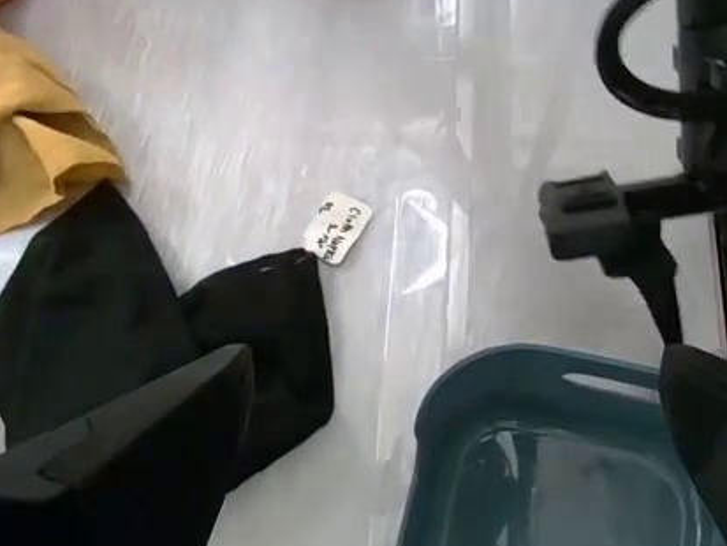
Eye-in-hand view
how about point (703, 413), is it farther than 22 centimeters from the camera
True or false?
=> false
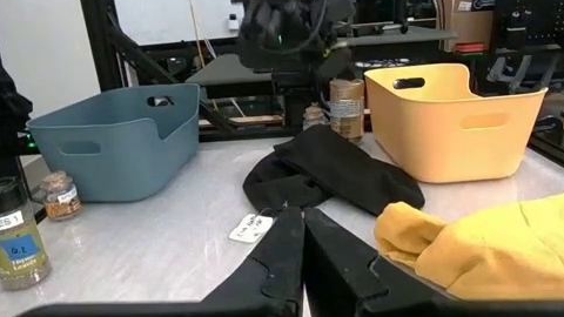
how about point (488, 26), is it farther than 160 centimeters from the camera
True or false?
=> true
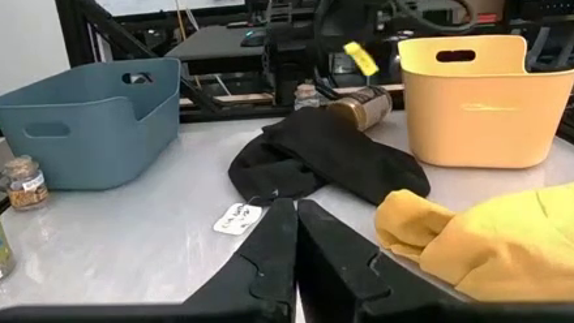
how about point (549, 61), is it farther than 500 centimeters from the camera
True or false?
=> false
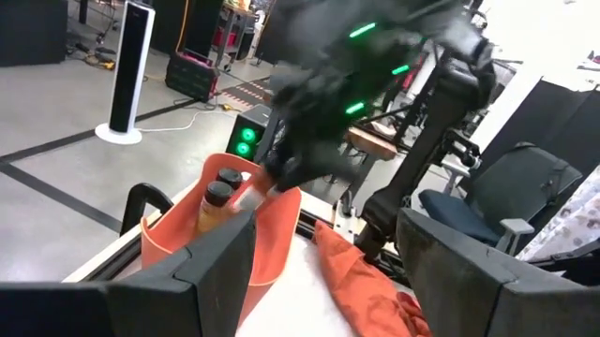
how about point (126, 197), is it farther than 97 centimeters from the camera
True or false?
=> true
